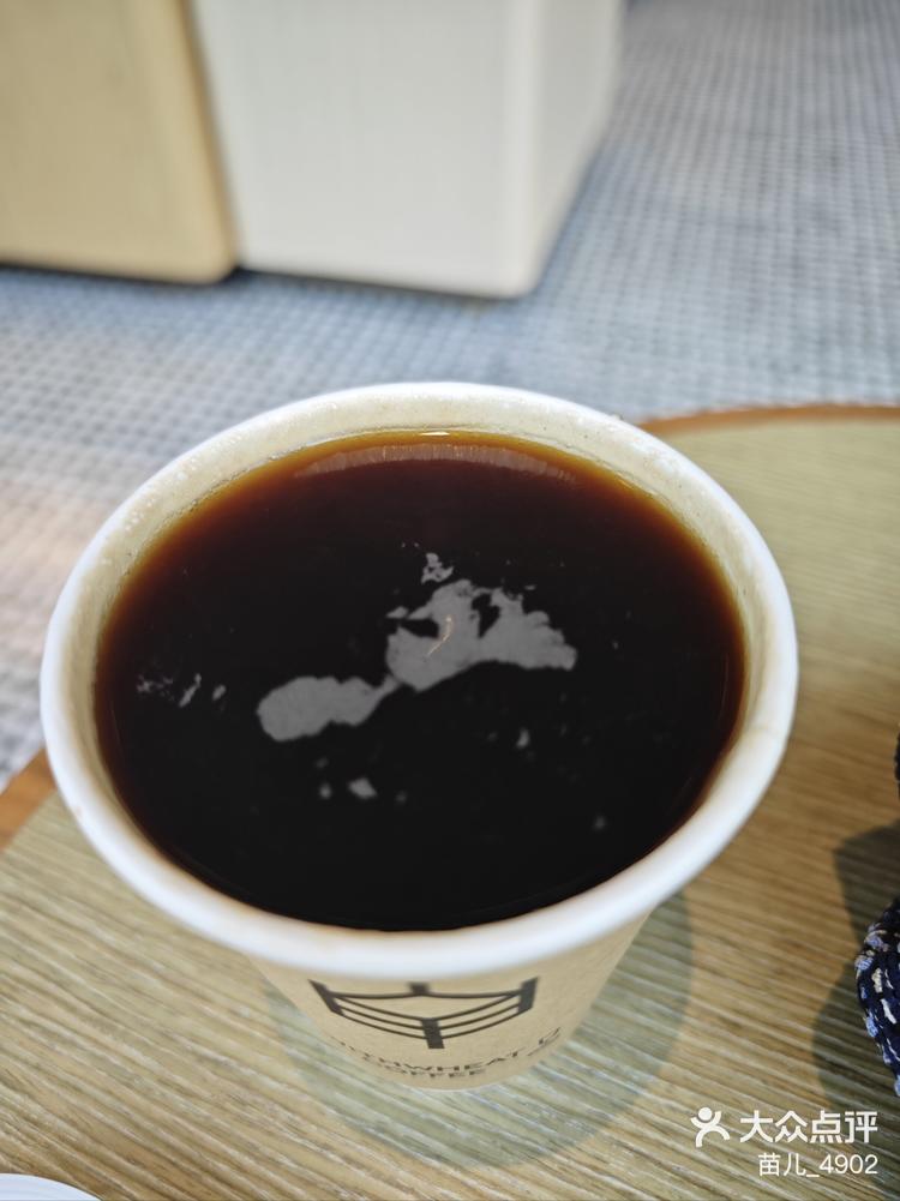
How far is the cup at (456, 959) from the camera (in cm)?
13.2
